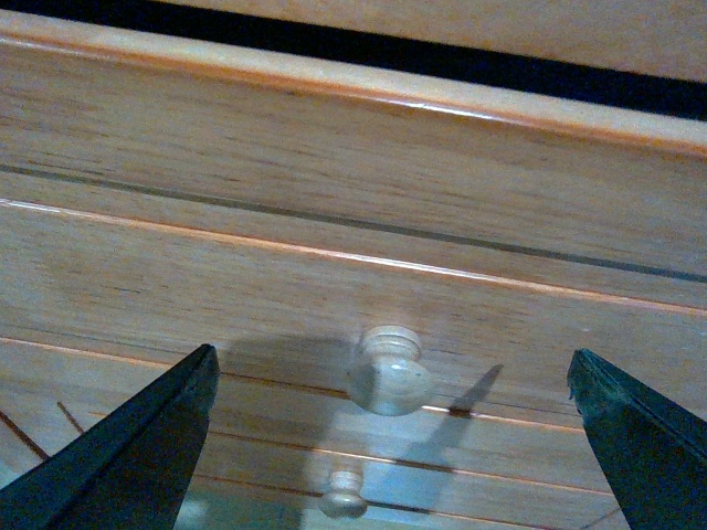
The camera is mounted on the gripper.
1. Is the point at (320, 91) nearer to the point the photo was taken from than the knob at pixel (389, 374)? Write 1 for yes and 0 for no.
1
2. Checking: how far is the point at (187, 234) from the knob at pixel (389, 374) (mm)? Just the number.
60
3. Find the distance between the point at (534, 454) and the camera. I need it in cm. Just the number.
17.2
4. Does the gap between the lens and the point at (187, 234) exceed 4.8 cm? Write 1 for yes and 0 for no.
1
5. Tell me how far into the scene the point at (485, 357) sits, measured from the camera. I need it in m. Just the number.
0.123
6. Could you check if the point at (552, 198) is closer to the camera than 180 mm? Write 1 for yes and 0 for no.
1
